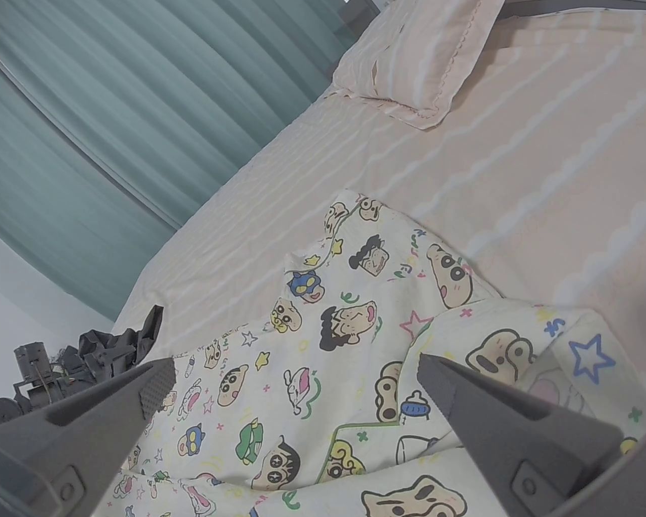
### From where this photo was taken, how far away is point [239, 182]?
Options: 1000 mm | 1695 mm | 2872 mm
1000 mm

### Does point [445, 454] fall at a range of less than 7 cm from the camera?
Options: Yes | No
No

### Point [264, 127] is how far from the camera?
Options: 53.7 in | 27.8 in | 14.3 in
53.7 in

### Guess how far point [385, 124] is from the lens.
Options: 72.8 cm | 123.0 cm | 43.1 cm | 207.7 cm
43.1 cm

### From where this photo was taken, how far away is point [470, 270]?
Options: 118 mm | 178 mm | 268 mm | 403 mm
178 mm

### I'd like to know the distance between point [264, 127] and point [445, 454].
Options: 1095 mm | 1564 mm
1564 mm

